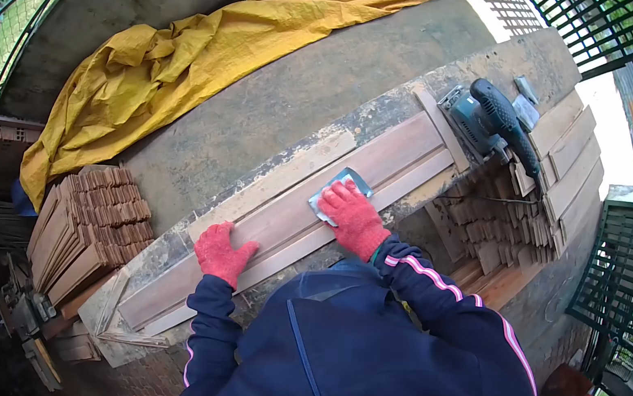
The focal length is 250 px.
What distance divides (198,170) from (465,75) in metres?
1.273

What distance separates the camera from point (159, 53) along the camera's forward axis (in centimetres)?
102.0

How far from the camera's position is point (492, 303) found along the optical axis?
0.904m

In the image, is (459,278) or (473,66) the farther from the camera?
(459,278)

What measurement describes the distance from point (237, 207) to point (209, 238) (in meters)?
0.099

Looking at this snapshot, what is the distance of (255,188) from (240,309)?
0.287m

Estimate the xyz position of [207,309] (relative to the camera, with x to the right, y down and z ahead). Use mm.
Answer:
(-188, 192, 376)

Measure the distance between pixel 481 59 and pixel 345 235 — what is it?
0.631 meters

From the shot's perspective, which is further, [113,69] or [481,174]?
[113,69]

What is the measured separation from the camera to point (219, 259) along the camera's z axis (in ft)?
1.448

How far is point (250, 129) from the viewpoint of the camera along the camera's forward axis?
1242mm

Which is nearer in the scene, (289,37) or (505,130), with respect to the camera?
(505,130)

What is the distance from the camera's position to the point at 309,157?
52.5 cm

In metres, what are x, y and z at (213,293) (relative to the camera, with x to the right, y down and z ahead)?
(-0.181, 0.167, 0.392)

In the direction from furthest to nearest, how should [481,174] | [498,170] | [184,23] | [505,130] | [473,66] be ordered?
[184,23] → [481,174] → [498,170] → [473,66] → [505,130]

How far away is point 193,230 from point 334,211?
12.90 inches

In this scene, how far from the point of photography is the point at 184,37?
1.081m

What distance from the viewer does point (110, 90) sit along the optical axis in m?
0.913

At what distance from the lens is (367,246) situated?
447mm

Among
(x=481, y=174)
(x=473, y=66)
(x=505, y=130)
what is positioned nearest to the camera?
(x=505, y=130)

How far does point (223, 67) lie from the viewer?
1230mm

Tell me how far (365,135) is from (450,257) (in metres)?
1.105

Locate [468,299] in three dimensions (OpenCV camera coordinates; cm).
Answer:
(23.7, 15.3, 31.3)
